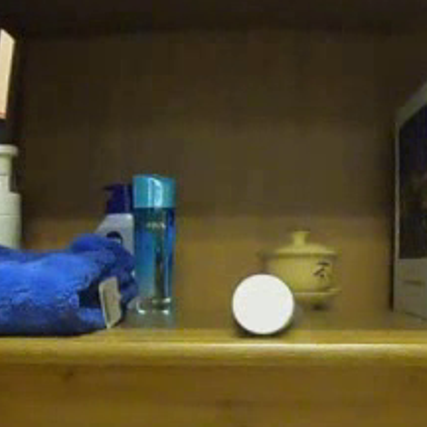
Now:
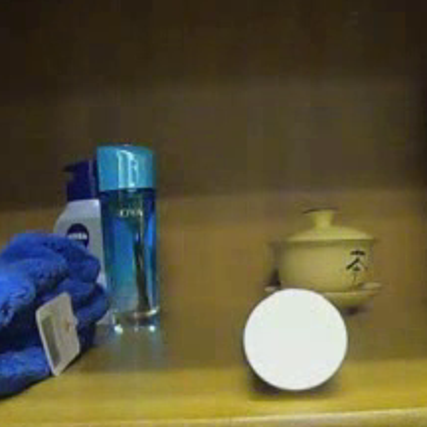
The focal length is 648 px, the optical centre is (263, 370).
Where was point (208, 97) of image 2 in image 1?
[218, 138]
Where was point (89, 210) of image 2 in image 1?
[124, 222]
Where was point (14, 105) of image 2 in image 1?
[64, 133]
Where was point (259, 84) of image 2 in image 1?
[258, 129]
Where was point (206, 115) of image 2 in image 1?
[216, 150]
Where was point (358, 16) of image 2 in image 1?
[340, 77]
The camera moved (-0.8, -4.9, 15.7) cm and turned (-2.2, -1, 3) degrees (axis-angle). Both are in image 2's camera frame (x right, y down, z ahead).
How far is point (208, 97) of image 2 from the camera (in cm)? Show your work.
Same point in image 1: (218, 138)
Lens distortion: too large to triangulate
Estimated depth ≈ 53.1 cm
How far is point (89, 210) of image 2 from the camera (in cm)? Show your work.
Same point in image 1: (124, 222)
Lens distortion: too large to triangulate
Estimated depth ≈ 46.0 cm
